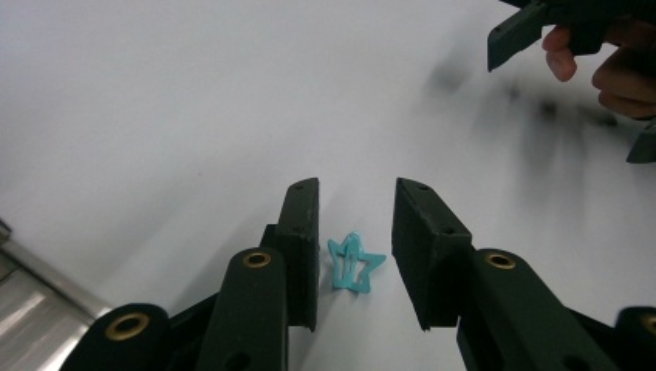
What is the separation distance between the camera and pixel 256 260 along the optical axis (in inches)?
2.76

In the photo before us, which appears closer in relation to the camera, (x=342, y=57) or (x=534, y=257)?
(x=534, y=257)

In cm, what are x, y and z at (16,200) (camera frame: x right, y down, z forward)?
(-12.1, 0.6, 13.0)

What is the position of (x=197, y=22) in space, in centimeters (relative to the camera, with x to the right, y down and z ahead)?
(-9.0, -11.4, 23.3)

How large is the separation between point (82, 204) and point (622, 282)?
25.3 cm

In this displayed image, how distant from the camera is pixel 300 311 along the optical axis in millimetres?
76

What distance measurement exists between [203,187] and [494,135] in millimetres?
186

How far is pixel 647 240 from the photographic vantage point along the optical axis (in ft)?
0.625

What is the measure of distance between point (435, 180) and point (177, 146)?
135 millimetres

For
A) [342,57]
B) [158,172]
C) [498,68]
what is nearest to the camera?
[158,172]

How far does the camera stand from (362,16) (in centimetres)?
29.3

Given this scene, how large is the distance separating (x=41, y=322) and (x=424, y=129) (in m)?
0.202

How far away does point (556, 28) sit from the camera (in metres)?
0.211

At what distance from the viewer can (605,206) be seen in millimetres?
201

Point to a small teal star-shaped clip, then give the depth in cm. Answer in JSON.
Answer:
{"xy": [353, 265], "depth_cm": 14.0}

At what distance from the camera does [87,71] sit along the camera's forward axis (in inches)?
7.11

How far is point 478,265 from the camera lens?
67 millimetres

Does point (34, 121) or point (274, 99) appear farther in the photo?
point (274, 99)
